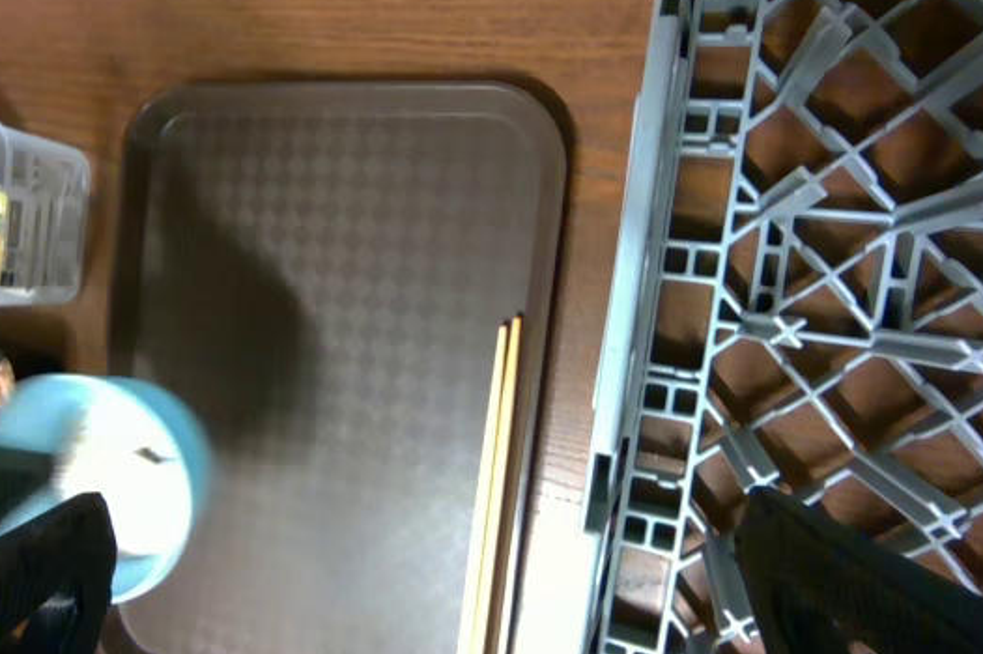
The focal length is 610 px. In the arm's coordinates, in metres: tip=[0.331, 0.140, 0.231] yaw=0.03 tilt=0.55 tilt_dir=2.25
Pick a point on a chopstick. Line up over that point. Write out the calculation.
Chopstick: pixel (479, 604)
Where the gripper would land: (589, 389)
Offset right in the picture ≈ -0.059 m
Offset up in the picture ≈ -0.124 m
Picture right, in the arm's axes = (cos(yaw), sin(yaw)) = (cos(0.03), sin(0.03)) = (1.000, 0.030)
Picture up, in the arm's axes = (-sin(yaw), cos(yaw)) = (-0.030, 1.000)
Move = offset right × picture right + offset up × picture up = -0.059 × (1.000, 0.030) + (-0.124) × (-0.030, 1.000) = (-0.055, -0.126) m
Target = tip + move = (0.331, 0.140) + (-0.055, -0.126) = (0.276, 0.014) m
Distance to move = √((-0.055)² + (-0.126)²) = 0.137 m
Lined up before moving (within 0.02 m)? 0.137 ≥ 0.02, so no
